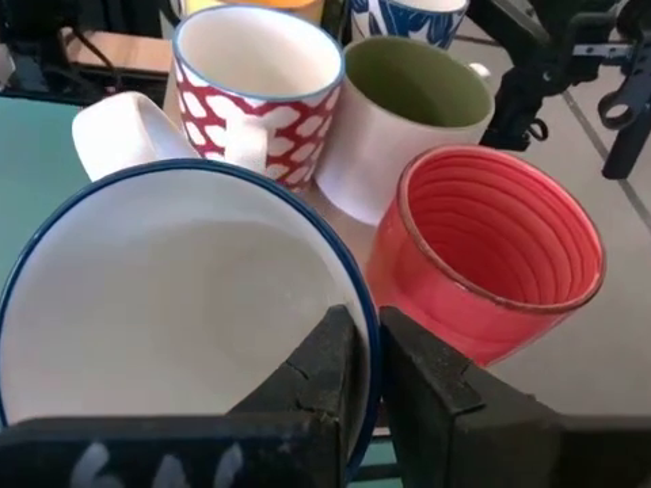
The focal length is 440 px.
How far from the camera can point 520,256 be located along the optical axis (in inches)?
8.64

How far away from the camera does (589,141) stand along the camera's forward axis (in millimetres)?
2471

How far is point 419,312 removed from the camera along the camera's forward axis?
0.174 meters

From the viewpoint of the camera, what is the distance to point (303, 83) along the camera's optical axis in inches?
9.75

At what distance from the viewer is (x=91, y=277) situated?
0.385ft

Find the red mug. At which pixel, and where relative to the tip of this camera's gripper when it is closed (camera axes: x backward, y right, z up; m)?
(499, 251), offset (-0.117, 0.080, 0.016)

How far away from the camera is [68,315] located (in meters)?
0.116

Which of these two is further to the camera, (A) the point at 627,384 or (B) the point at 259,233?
(A) the point at 627,384

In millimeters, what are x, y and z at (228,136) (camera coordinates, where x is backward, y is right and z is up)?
(-209, -46, 51)

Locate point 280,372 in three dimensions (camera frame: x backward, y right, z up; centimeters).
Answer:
(-7.0, -0.7, -2.1)

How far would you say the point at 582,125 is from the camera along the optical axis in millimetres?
2564

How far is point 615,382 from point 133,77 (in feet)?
5.603

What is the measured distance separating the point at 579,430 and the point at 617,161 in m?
0.623

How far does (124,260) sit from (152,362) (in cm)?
3.0

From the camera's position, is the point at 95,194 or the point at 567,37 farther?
the point at 567,37

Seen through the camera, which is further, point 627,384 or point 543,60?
point 627,384

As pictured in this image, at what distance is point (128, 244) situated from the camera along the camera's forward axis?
0.118 m

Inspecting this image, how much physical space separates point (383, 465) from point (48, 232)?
327 millimetres

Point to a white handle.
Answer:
(120,129)
